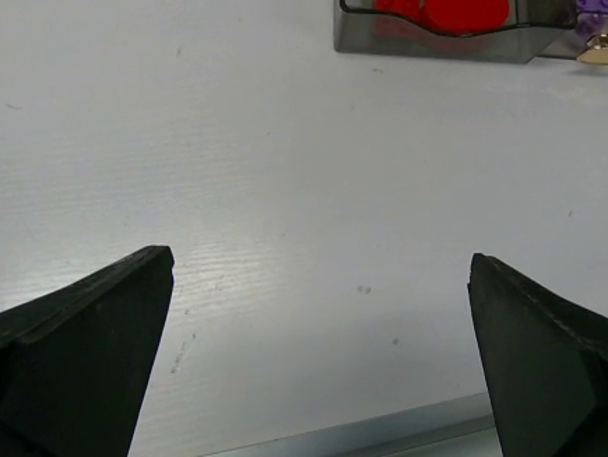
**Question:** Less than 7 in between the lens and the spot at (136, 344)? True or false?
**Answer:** True

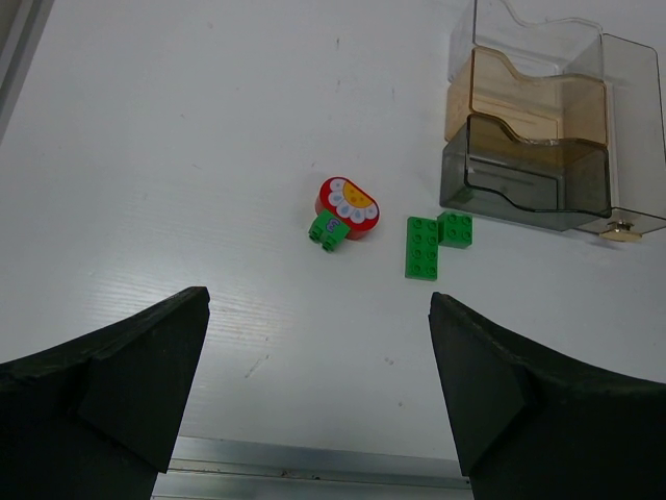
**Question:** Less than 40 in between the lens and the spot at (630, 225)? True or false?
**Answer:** True

